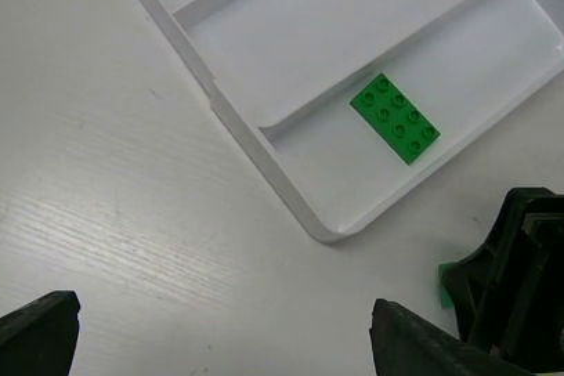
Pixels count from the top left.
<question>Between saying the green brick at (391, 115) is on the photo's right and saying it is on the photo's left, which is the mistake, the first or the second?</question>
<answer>The second</answer>
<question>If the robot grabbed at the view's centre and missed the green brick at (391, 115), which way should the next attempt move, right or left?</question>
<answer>Right</answer>
